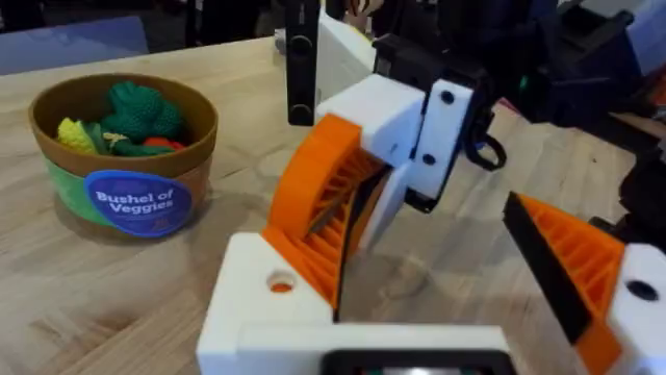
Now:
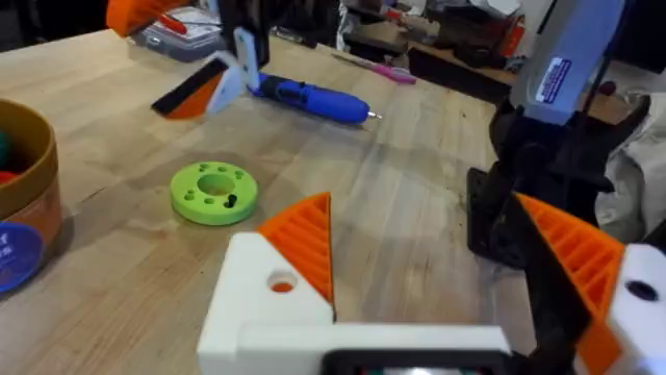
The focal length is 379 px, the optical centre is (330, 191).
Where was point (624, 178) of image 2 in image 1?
out of view
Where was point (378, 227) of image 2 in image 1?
[478, 256]
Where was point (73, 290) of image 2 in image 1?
[205, 248]
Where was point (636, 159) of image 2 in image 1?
out of view
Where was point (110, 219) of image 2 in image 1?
[240, 197]
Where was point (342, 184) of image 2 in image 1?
[447, 207]
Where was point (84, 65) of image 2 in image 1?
[237, 66]
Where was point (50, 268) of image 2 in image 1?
[191, 226]
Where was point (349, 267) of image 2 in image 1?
[442, 287]
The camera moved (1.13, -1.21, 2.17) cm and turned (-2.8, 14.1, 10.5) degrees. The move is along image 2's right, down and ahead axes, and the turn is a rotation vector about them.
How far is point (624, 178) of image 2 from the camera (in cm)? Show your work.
In image 1: out of view, so can't triangulate
Depth ≈ 129.9 cm
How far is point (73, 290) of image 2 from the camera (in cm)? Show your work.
In image 1: (205, 248)
Lens distortion: small
Corrected for the turn = (205, 248) rotated by (2.8, -14.1, -10.5) degrees = (105, 268)
Shift in x = 105 - 73 = 32 px
Pixels from centre = 105 - 330 = -225 px
Depth = (focal length * move right - pixels from centre * move ahead) / shift = (379 * 1.13 - (-225) * 2.17) / 32 = (428.27 - (-488.25)) / 32 = 916.52 / 32 = 28.6 cm
